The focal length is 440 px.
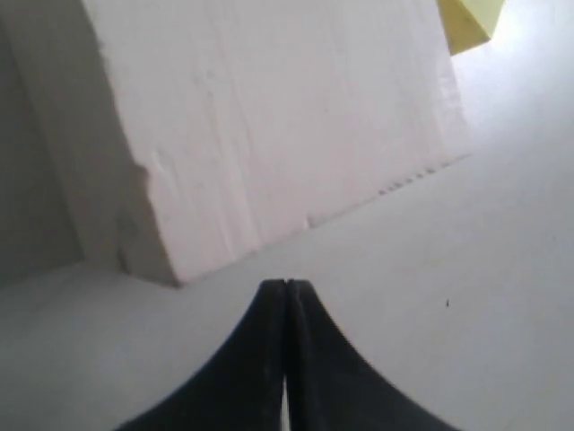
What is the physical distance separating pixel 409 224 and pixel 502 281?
8.0cm

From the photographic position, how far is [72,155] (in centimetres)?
10.2

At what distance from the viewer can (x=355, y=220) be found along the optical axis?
0.189 metres

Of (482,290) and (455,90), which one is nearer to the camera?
(455,90)

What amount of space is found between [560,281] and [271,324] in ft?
0.851

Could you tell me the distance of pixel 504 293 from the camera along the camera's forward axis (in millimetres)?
246

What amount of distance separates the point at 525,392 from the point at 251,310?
8.91 inches

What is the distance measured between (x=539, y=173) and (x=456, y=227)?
90mm

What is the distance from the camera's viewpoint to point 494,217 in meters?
0.245

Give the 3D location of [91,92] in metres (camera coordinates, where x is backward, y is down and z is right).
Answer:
(-0.070, -0.016, -0.031)

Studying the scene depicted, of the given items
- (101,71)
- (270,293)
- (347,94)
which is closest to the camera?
(101,71)

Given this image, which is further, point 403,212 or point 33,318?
point 403,212

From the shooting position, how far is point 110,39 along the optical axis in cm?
6.1

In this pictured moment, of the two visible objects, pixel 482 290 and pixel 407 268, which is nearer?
pixel 407 268

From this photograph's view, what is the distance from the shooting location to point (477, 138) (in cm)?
24.2

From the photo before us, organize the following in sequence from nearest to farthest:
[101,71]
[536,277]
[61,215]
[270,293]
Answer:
[101,71] < [270,293] < [61,215] < [536,277]

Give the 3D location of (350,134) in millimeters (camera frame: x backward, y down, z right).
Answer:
(-83, -12, 12)

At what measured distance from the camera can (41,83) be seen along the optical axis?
0.342 ft

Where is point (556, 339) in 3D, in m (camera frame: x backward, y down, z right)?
(-0.273, 0.088, 0.166)

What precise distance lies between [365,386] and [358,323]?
12.0 centimetres

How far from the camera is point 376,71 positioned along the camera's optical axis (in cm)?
8.7

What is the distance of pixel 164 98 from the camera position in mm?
64

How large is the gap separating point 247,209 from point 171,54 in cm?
2.6
